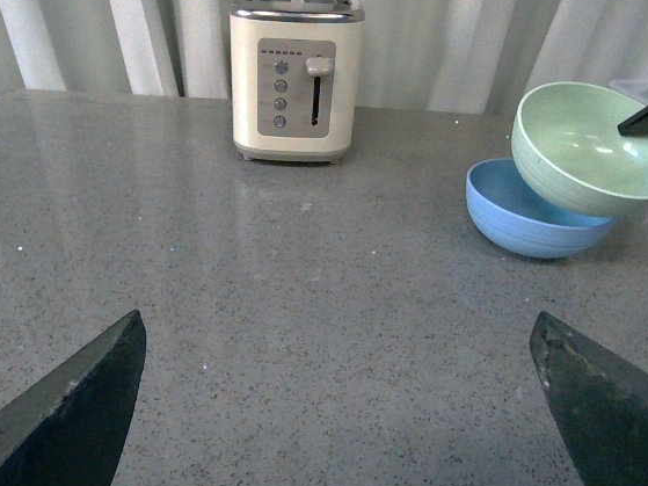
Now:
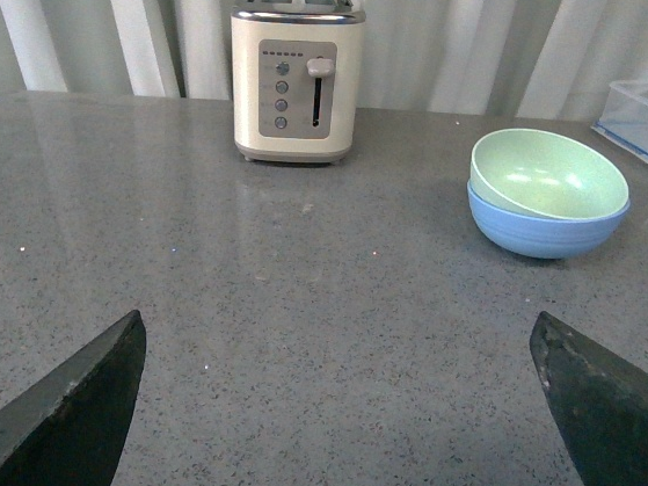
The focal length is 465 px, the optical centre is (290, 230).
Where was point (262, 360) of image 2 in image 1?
[261, 359]
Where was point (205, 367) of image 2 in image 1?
[204, 366]
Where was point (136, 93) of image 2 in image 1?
[134, 92]
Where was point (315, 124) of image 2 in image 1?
[314, 123]
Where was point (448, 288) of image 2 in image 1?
[447, 287]
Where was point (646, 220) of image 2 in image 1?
[645, 220]
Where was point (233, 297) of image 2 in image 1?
[232, 296]
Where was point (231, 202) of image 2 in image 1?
[230, 201]
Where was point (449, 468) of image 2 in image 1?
[448, 467]
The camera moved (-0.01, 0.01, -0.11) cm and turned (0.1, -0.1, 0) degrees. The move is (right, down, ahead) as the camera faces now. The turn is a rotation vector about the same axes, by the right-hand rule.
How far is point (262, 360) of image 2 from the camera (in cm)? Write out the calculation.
In image 1: (261, 359)
Lens distortion: small
Without the rotation = (261, 359) rotated by (-0.1, 0.1, 0) degrees = (262, 360)
Shift in x = 262 - 262 = 0 px, too small to triangulate
Depth ≈ 31.7 cm
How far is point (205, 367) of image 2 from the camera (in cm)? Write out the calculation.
In image 1: (204, 366)
Lens distortion: small
Without the rotation = (204, 366) rotated by (-0.1, 0.1, 0) degrees = (205, 367)
Shift in x = 205 - 205 = 0 px, too small to triangulate
Depth ≈ 31.1 cm
